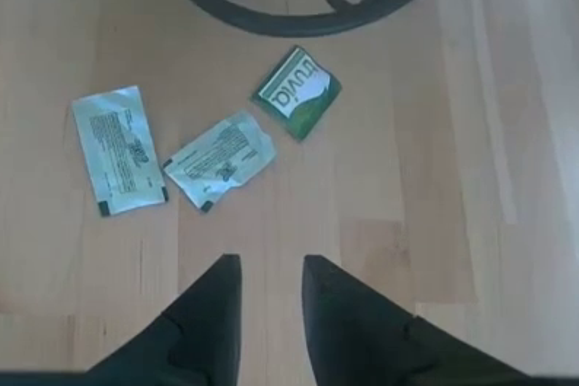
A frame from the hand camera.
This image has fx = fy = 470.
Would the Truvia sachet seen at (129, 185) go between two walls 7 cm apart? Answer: Yep
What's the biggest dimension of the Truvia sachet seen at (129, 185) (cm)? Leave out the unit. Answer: 6.1
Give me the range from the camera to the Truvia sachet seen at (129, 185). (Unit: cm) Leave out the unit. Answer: 23.3
